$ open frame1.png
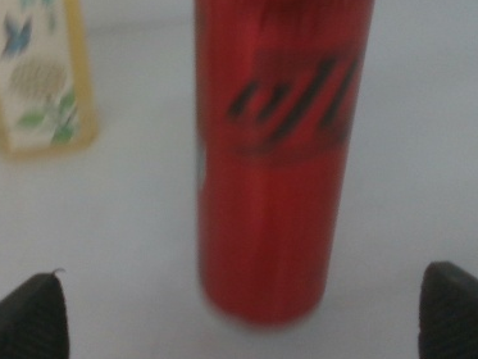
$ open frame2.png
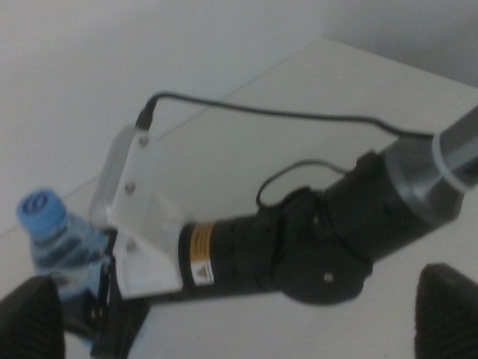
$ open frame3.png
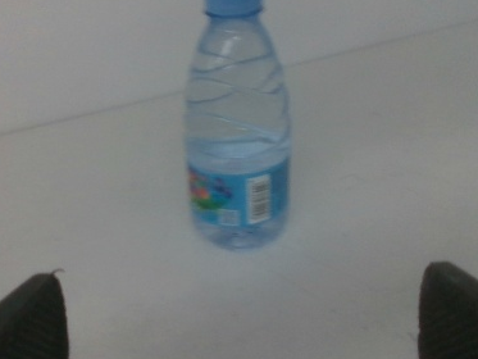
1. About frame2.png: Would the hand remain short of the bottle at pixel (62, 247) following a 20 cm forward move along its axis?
Yes
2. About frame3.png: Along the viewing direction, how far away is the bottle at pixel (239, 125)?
32.1 cm
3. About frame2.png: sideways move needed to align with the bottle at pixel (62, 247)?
Left: 12.0 cm
